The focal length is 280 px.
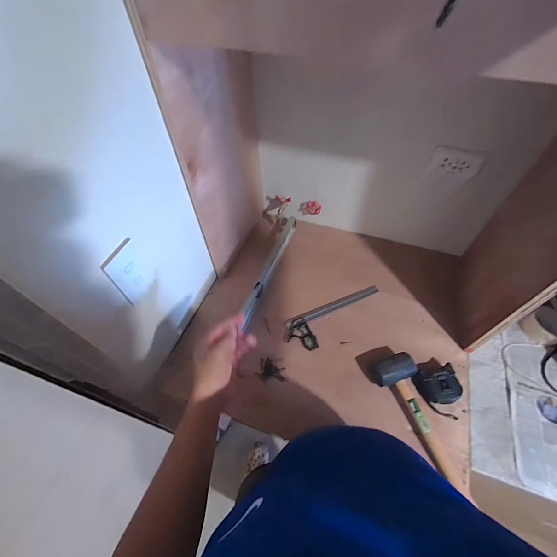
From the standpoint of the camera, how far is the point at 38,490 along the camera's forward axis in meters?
1.102

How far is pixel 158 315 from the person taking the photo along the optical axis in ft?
2.121

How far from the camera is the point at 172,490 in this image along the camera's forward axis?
0.386 m

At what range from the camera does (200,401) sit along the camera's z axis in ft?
1.448

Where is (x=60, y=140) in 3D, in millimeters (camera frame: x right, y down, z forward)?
(-326, -207, 425)

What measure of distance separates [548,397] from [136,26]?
1080 millimetres

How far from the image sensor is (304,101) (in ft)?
2.417

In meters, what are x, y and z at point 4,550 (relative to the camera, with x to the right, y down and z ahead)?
(-0.915, 0.908, 0.947)

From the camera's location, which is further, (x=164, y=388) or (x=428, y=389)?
(x=164, y=388)

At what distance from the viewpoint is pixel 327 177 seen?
0.908 meters

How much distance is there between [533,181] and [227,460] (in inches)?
62.65

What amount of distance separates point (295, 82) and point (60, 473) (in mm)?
1695

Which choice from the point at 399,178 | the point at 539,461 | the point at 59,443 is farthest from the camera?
the point at 59,443

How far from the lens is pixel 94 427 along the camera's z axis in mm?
1350

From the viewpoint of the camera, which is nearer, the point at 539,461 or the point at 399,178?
the point at 539,461

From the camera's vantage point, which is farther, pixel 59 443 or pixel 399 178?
pixel 59 443

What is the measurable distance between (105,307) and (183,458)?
27.9 centimetres

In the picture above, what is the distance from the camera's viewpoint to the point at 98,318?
19.07 inches

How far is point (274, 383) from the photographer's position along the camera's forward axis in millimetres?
700

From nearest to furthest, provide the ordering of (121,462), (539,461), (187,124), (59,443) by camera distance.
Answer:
(187,124), (539,461), (59,443), (121,462)

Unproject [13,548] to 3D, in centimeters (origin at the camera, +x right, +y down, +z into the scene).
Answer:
(-90.7, 92.1, 97.0)

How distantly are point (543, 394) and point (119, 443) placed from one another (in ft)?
5.494

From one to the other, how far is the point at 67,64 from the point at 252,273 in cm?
65.0
